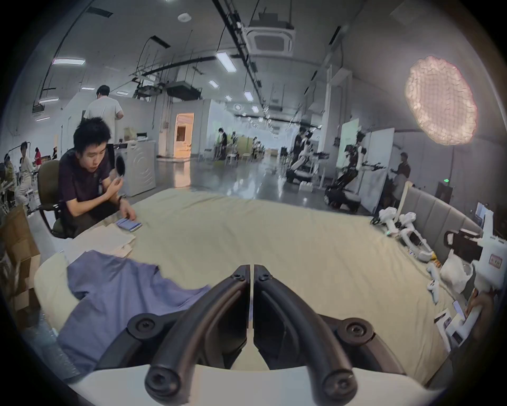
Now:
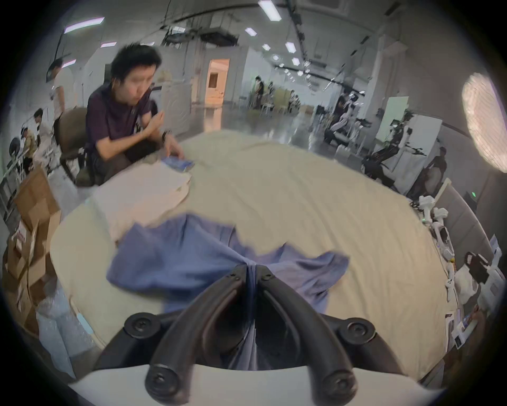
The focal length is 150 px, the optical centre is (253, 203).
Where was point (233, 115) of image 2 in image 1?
[199, 168]
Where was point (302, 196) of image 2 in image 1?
[233, 245]
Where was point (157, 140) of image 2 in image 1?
[115, 203]
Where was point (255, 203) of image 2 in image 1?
[184, 258]
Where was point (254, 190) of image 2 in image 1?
[186, 246]
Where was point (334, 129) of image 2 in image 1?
[295, 167]
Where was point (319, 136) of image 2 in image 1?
[283, 177]
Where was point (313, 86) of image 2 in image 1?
[275, 129]
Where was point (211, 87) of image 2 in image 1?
[180, 140]
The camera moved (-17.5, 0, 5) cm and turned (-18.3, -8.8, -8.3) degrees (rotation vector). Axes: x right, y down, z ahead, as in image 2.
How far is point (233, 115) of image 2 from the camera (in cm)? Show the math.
In image 1: (199, 168)
Lens distortion: too large to triangulate
Depth by eye ≈ 411.1 cm
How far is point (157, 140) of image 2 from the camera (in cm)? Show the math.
In image 1: (115, 203)
Lens distortion: too large to triangulate
Depth by eye ≈ 60.6 cm
